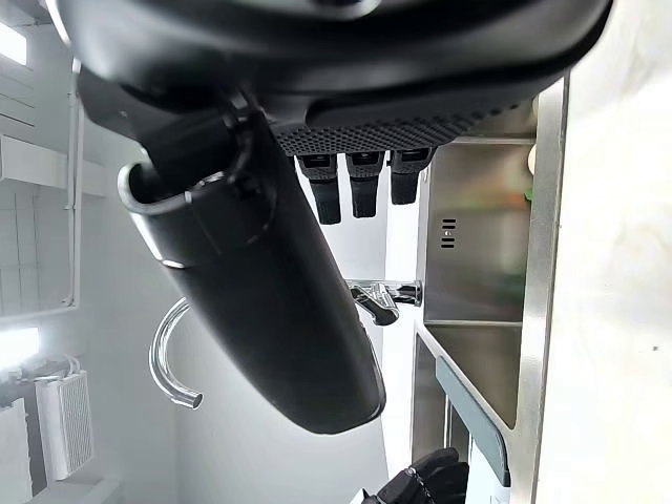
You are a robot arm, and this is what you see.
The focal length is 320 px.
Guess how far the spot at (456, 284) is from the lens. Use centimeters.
47 centimeters
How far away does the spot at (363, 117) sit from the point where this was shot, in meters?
0.06 meters
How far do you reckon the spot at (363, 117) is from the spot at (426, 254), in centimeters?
44 centimeters
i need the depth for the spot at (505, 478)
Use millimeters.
210 millimeters
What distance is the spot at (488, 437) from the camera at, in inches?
9 inches
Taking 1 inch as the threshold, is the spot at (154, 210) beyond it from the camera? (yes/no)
yes
